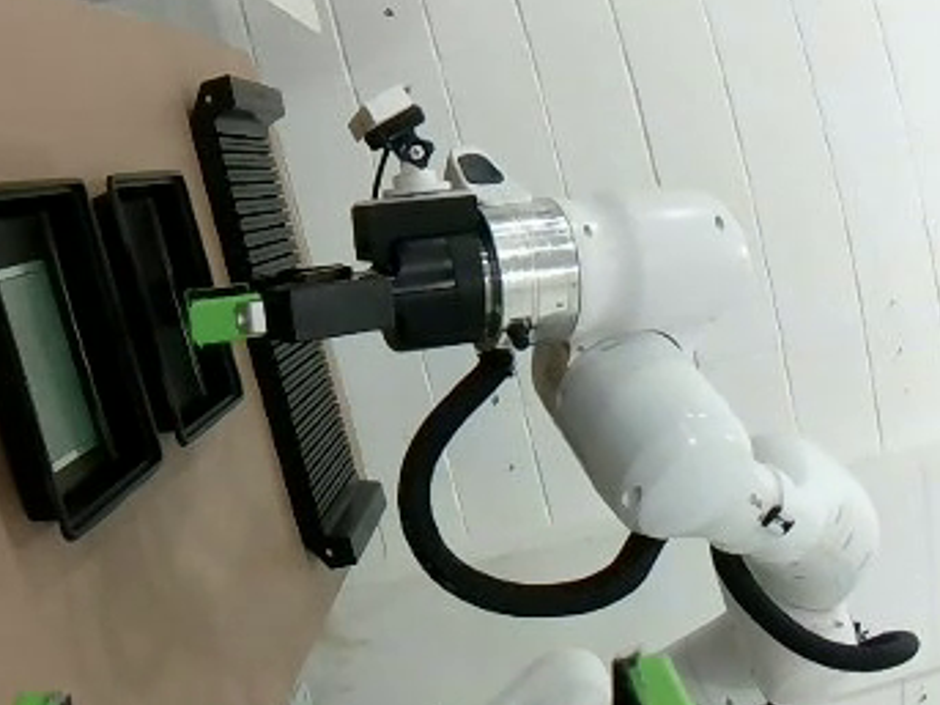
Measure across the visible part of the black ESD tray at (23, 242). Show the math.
True span ≈ 18.8 cm
Opposite edges: (4, 186), (104, 514)
Apparent span = sqrt((104 - 4)^2 + (514 - 186)^2) = 343 px
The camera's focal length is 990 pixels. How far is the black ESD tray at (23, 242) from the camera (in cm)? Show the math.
Distance = focal length * true span / apparent span = 990 * 18.8 / 343 = 54.3 cm
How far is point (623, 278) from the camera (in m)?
0.535
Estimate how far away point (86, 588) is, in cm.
54.5
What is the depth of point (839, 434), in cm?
202.5
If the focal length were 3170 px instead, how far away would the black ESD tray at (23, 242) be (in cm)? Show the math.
Distance = focal length * true span / apparent span = 3170 * 18.8 / 343 = 173.7 cm
